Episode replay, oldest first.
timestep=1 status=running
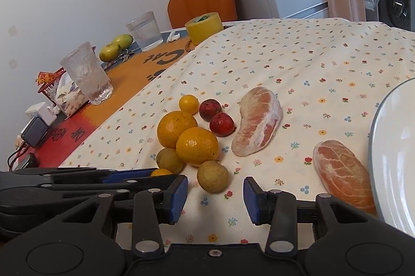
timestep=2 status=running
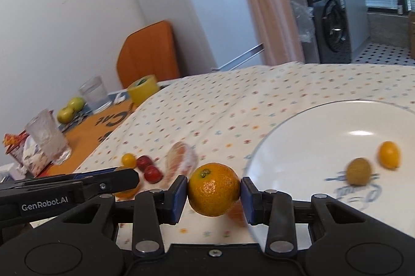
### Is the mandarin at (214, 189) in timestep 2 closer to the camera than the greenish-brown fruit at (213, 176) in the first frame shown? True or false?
True.

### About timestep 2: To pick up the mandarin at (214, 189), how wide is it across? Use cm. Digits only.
2.9

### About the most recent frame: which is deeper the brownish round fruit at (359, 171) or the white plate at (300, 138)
white plate

